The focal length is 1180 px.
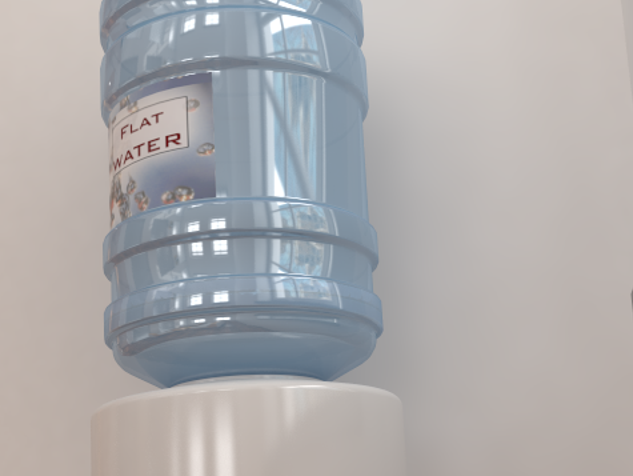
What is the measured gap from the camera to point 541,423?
175 centimetres

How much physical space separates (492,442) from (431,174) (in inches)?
17.2

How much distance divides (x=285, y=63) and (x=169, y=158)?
7.5 inches

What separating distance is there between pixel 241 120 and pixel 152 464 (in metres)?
0.44

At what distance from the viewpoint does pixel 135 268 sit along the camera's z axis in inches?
59.2

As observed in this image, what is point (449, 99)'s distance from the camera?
192cm

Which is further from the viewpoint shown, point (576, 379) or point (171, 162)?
point (576, 379)

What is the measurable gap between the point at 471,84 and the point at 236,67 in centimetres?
53

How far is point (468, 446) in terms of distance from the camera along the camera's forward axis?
1759 mm

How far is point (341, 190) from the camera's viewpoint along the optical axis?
5.07 feet

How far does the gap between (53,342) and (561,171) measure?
2.81 ft

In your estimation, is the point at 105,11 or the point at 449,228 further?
the point at 449,228

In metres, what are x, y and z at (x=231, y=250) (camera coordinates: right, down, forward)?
(-0.10, 0.02, 1.45)

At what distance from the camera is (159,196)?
4.92 feet

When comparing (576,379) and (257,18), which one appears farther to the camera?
(576,379)

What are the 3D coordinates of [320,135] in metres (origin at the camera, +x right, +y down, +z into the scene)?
(0.01, -0.13, 1.54)

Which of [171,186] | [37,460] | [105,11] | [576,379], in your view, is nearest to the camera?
[171,186]

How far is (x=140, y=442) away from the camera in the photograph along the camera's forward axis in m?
1.39

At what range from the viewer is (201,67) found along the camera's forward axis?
1.52m

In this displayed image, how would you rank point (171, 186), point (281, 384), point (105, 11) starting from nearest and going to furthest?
point (281, 384) < point (171, 186) < point (105, 11)

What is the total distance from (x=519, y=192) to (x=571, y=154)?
0.10 metres

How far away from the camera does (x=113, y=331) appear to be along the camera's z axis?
4.96ft

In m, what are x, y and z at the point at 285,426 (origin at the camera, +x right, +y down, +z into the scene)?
(-0.04, 0.22, 1.37)
